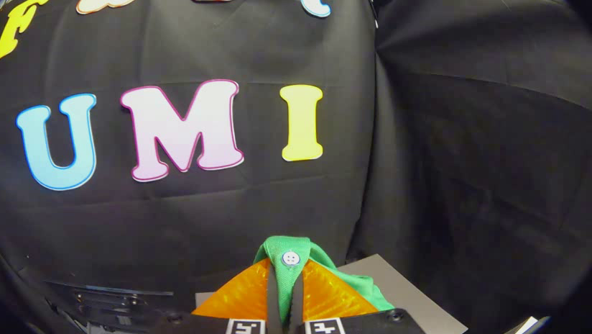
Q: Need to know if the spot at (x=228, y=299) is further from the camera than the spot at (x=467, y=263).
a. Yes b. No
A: b
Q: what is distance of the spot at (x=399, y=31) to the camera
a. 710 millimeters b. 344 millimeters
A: a
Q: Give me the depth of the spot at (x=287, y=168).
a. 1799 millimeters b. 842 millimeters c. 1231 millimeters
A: b
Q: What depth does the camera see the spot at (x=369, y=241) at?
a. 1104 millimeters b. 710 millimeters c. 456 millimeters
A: a
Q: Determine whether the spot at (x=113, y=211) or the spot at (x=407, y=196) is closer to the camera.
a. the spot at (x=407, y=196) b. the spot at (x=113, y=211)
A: b
